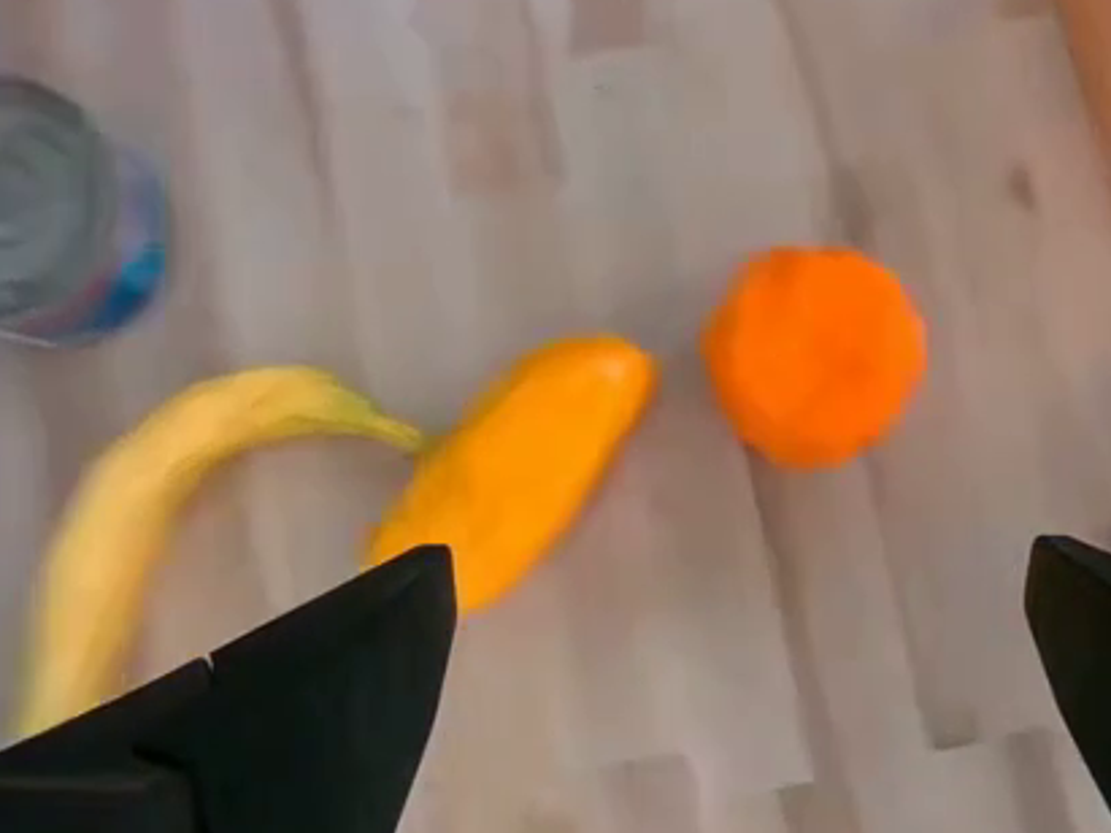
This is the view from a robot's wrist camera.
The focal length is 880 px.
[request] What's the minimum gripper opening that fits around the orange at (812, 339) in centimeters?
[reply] 6.5 cm
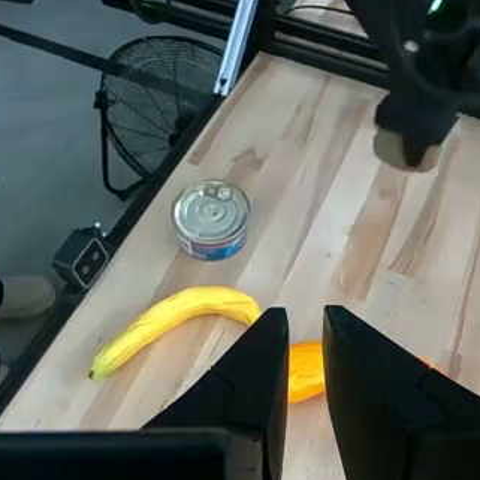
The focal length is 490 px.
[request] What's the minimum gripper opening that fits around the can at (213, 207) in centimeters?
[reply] 8.0 cm
